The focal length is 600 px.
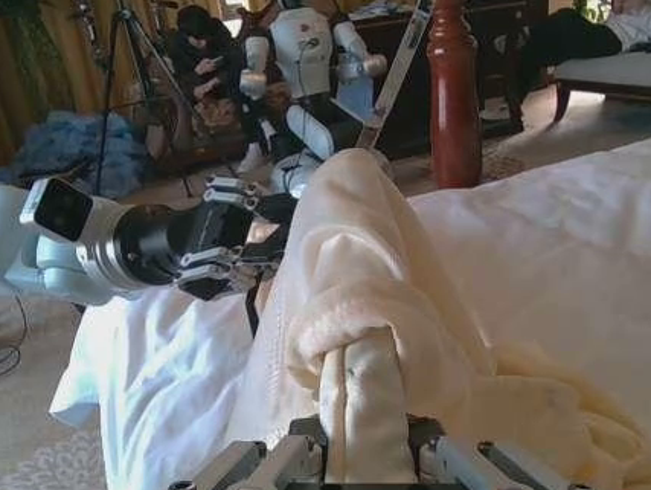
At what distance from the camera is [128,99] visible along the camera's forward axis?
3975 mm

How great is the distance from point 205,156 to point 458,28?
3.084 metres

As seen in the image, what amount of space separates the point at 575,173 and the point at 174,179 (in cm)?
329.2

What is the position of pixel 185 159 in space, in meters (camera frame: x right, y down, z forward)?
(-0.915, -0.552, 3.964)

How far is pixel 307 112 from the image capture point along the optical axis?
2863 mm

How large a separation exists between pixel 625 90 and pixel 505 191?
10.391 feet

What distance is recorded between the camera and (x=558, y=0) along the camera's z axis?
5212mm

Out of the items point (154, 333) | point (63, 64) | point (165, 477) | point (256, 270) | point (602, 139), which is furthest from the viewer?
point (63, 64)

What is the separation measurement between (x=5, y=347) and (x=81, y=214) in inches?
70.54

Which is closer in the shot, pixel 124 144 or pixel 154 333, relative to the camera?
pixel 154 333

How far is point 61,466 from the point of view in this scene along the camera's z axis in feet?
4.553

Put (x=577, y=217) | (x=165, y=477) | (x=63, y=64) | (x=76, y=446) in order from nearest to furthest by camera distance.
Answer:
(x=165, y=477) → (x=577, y=217) → (x=76, y=446) → (x=63, y=64)

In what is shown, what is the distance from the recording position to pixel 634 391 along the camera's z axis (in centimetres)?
47.0

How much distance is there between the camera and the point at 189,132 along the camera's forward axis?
12.814ft

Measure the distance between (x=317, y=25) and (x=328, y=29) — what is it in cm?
6.5

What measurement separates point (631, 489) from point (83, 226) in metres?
0.443

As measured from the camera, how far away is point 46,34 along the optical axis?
4148 millimetres

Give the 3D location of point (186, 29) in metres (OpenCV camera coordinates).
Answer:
(-0.888, -1.372, 3.942)

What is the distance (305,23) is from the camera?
287.2cm

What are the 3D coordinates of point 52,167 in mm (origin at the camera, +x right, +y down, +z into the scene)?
(-1706, -482, 3784)

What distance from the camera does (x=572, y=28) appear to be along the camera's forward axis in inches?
149.23

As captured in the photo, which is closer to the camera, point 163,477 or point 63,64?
point 163,477

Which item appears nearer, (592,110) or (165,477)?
(165,477)
